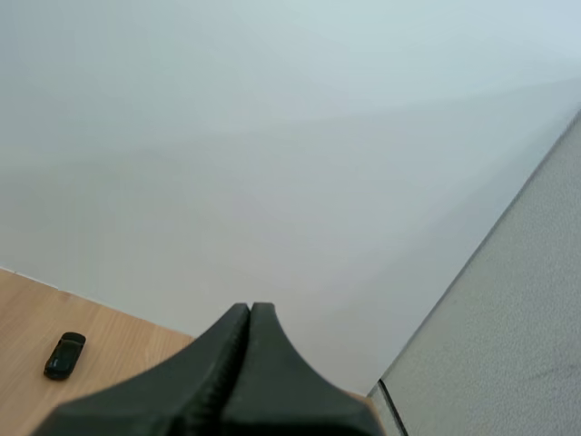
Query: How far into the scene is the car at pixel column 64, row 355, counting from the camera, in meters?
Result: 0.393 meters
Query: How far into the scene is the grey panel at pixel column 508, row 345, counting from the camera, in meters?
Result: 0.459 meters
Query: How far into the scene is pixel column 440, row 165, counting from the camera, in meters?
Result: 0.500 meters
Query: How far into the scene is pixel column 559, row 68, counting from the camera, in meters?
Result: 0.465 meters
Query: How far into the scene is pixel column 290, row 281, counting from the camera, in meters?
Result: 0.541 meters
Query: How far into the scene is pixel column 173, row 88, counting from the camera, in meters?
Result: 0.423 meters
